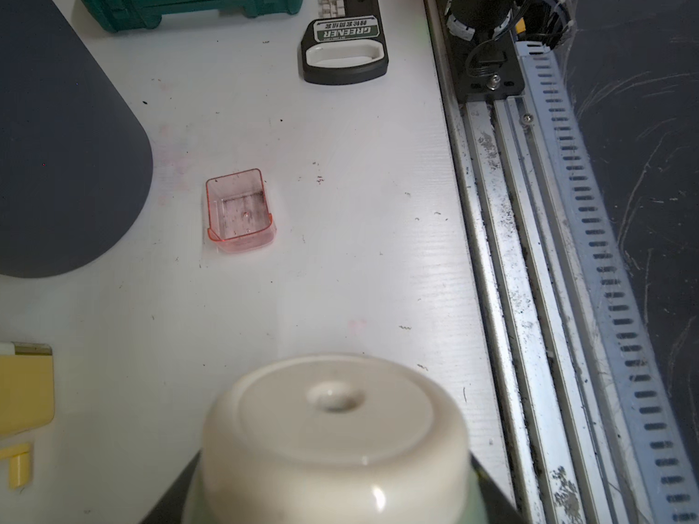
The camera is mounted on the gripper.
Report the depth value at the spot at pixel (272, 165). Answer in a sentence.
Answer:
From where the picture was taken, the spot at pixel (272, 165) is about 31.2 cm away.
In three-dimensional space, how far apart are the spot at pixel (501, 451) and the spot at pixel (40, 492)? Answer in a sentence.
Answer:
The real-world distance between the spot at pixel (501, 451) and the spot at pixel (40, 492) is approximately 35.8 cm.
how far away is the spot at pixel (281, 170) from the camera in this shot
Answer in a sentence.
Answer:
The camera's distance to the spot at pixel (281, 170) comes out to 31.0 cm.
Is the spot at pixel (332, 148) in front of the spot at pixel (211, 333), as seen from the camera?
Answer:
No
Quick one: depth of the spot at pixel (40, 492)? Answer in a sentence.
Answer:
Seen from the camera, the spot at pixel (40, 492) lies at a depth of 22.3 cm.
So is the spot at pixel (234, 269) further from the camera than 40 cm, would you say?
Answer:
No
Estimate the distance between the camera and the spot at pixel (501, 451). Answer in a sentence.
Answer:
The image puts the spot at pixel (501, 451) at a depth of 24.6 cm.
